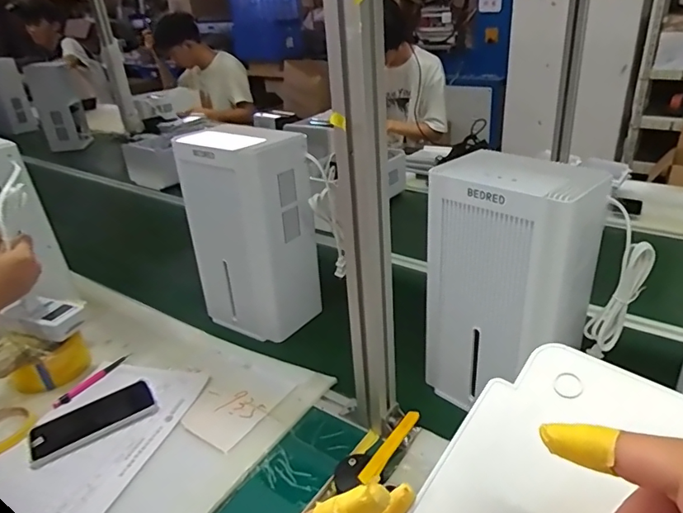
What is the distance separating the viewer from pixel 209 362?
837 millimetres

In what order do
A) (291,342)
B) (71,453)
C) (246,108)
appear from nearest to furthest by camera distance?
(71,453) < (291,342) < (246,108)

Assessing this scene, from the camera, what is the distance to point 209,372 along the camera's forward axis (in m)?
0.817

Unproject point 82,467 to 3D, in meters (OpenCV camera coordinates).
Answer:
(-0.336, 0.277, 0.673)

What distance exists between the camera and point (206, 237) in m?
0.891

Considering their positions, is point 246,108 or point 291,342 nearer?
point 291,342

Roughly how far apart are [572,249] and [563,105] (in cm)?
79.9

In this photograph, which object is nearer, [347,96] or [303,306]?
[347,96]

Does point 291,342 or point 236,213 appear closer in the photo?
point 236,213

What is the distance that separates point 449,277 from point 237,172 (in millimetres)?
369

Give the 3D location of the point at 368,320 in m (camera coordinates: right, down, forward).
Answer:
(0.035, 0.078, 0.594)

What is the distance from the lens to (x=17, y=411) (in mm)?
788

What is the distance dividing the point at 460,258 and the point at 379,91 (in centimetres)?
25.0

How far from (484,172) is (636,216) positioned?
86.0 centimetres

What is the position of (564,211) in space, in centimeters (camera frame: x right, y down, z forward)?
(24.1, -4.9, 50.1)

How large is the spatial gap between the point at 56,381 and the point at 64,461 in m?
0.203

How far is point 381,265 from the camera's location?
1.875 feet

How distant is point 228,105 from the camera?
2.798 metres

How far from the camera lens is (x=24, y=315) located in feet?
2.720

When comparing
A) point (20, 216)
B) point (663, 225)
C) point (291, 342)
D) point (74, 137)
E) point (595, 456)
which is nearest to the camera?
point (595, 456)

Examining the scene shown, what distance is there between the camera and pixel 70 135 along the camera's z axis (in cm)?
242.6

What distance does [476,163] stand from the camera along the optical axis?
2.026 feet

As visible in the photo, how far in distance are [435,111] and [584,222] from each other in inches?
61.90
